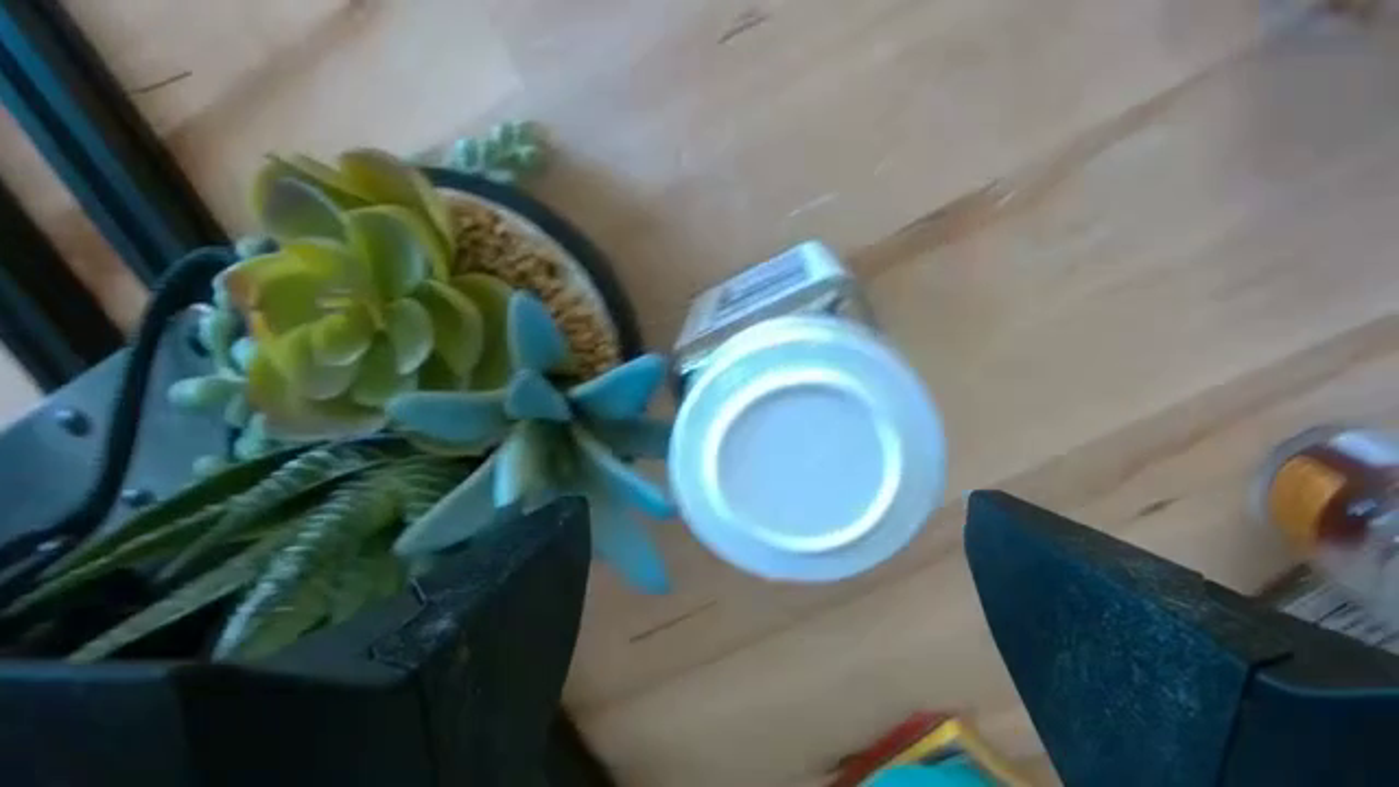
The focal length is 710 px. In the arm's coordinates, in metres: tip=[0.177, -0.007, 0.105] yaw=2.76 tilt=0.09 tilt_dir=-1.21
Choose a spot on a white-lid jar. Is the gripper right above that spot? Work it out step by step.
White-lid jar: pixel (807, 447)
Where the gripper would land: (768, 501)
Gap right in the image ≈ 0.006 m
Gap up in the image ≈ 0.010 m
Image right, in the arm's axes = (cos(yaw), sin(yaw)) = (cos(2.76), sin(2.76)) = (-0.928, 0.372)
Image up, in the arm's axes = (-sin(yaw), cos(yaw)) = (-0.372, -0.928)
Move = gap right · image right + gap up · image up = 0.006 · (-0.928, 0.372) + 0.010 · (-0.372, -0.928) = (-0.009, -0.007) m
Target = tip + move = (0.177, -0.007) + (-0.009, -0.007) = (0.168, -0.014) m
Length of the move = √((-0.009)² + (-0.007)²) = 0.011 m
Lined up (within 0.02 m)? 0.011 < 0.02, so yes
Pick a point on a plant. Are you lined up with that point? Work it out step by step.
Plant: pixel (383, 329)
Where the gripper would land: (768, 501)
Gap right in the image ≈ -0.078 m
Gap up in the image ≈ 0.023 m
Image right, in the arm's axes = (cos(yaw), sin(yaw)) = (cos(2.76), sin(2.76)) = (-0.928, 0.372)
Image up, in the arm's axes = (-sin(yaw), cos(yaw)) = (-0.372, -0.928)
Move = gap right · image right + gap up · image up = -0.078 · (-0.928, 0.372) + 0.023 · (-0.372, -0.928) = (0.064, -0.050) m
Target = tip + move = (0.177, -0.007) + (0.064, -0.050) = (0.241, -0.057) m
Length of the move = √(0.064² + (-0.050)²) = 0.081 m
Lined up (within 0.02 m)? 0.081 ≥ 0.02, so no
